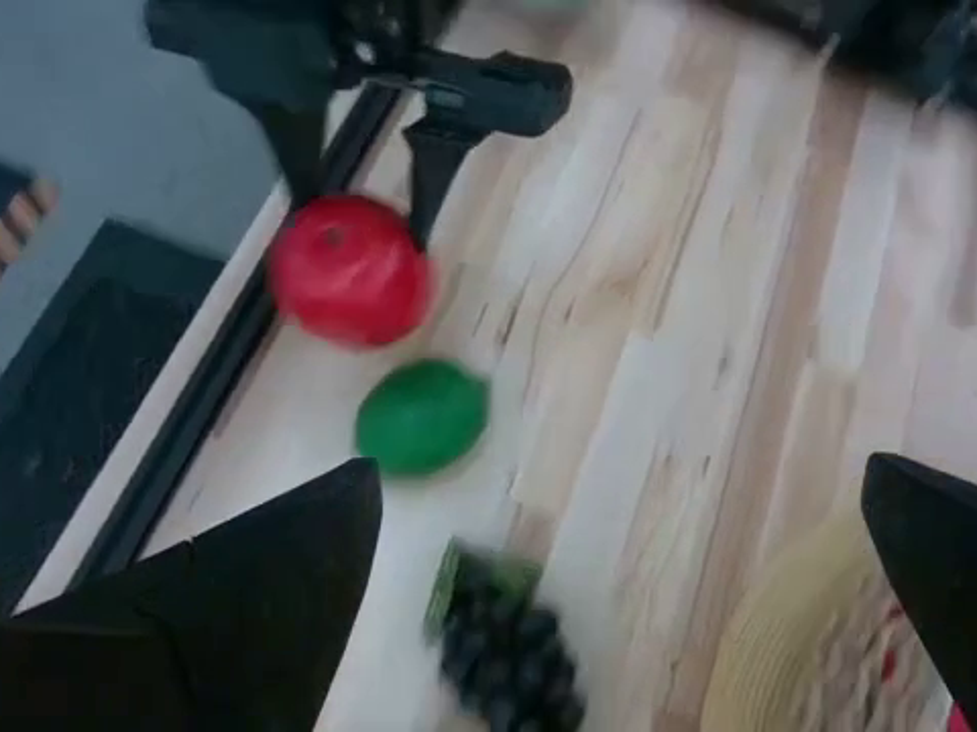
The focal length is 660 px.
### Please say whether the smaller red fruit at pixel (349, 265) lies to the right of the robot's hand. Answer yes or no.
no

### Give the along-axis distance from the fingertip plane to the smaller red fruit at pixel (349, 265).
0.232 metres

